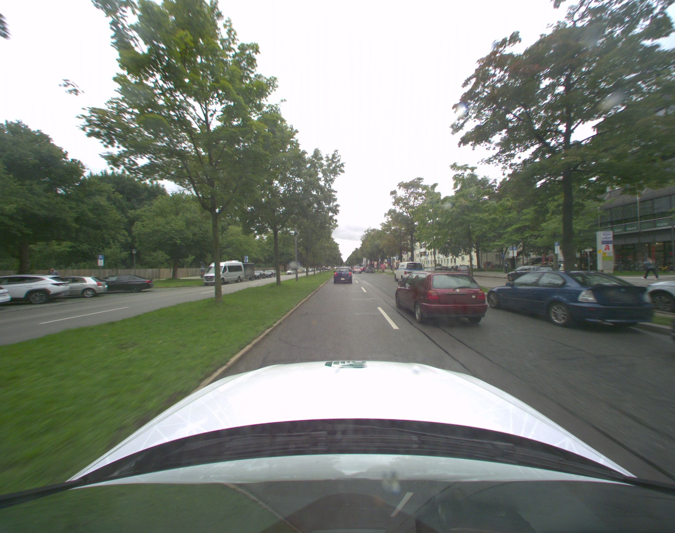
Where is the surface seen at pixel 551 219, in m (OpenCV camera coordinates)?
(8.87, -1.89, 10.70)

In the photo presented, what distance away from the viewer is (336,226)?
3003 centimetres

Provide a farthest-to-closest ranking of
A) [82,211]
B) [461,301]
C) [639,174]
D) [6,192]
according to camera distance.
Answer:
1. [82,211]
2. [6,192]
3. [639,174]
4. [461,301]

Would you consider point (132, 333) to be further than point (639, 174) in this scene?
No

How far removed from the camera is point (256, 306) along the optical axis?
331 inches

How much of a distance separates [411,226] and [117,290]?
2742 centimetres

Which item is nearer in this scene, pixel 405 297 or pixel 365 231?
pixel 405 297

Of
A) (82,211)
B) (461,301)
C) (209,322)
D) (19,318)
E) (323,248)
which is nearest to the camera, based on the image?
(461,301)

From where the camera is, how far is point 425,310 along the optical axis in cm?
625

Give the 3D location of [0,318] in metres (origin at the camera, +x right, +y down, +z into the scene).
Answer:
(-13.35, 2.07, 9.86)

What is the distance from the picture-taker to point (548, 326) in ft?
20.6

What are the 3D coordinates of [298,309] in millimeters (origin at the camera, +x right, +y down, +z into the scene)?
(-1565, 1572, 8983)

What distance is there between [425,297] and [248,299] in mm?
7604

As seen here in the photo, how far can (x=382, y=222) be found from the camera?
38.1 metres

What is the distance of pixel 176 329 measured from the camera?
557cm

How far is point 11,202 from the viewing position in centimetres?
1266

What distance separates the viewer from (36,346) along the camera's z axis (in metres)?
4.42

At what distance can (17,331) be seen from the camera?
278 inches

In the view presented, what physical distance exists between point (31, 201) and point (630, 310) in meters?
26.4

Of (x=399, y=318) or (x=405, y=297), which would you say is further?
(x=405, y=297)

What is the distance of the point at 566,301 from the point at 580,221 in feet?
84.8

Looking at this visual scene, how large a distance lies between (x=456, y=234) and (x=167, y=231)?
100 ft

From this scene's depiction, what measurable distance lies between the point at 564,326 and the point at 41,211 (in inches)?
1007
